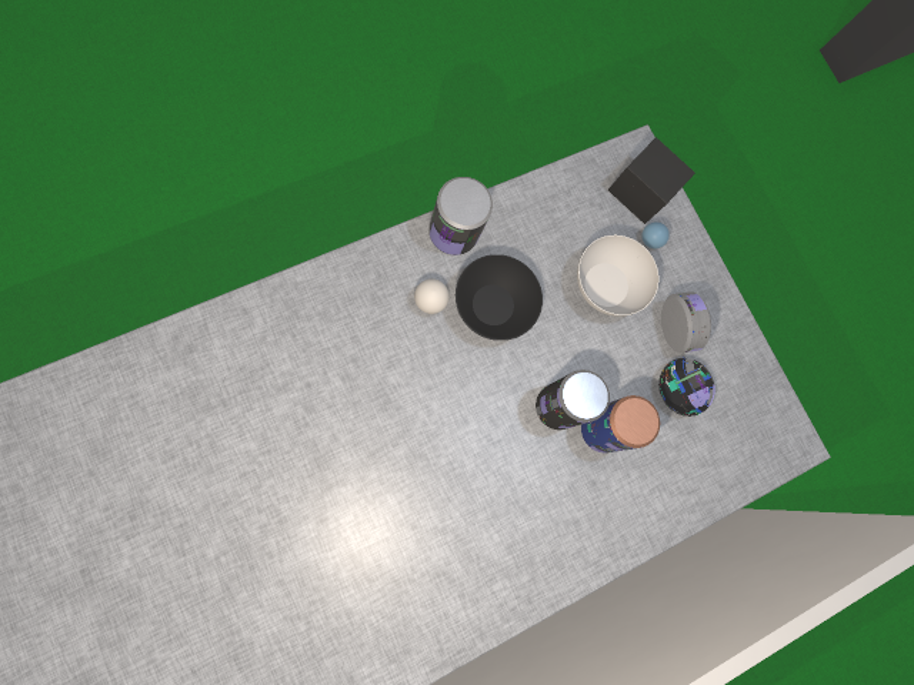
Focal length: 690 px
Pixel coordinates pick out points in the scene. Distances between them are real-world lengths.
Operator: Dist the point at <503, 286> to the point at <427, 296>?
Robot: 12.5 centimetres
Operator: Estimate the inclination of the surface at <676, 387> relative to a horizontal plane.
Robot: 0°
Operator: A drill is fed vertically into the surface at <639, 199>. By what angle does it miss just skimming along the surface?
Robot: 0°
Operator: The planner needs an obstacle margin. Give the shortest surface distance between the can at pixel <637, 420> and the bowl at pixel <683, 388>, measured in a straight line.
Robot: 6.0 centimetres
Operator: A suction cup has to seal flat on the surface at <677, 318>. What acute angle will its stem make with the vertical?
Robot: 90°
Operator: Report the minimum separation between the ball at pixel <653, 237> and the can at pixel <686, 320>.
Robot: 8.0 centimetres
